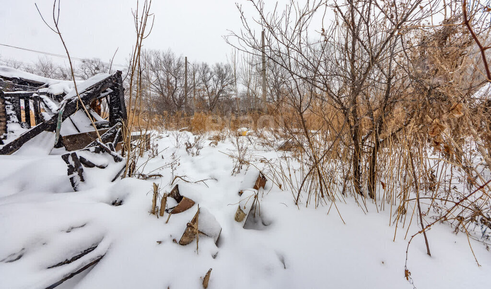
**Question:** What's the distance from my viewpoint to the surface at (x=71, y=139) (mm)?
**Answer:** 3394mm.

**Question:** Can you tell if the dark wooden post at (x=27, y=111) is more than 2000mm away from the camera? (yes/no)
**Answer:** Yes.

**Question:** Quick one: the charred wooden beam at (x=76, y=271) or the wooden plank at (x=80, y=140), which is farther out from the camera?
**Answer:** The wooden plank.

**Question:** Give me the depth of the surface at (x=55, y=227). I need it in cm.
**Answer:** 159.8cm.

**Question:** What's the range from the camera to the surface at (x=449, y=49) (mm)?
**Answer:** 2038mm.

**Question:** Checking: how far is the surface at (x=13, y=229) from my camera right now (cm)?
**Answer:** 149.4cm.

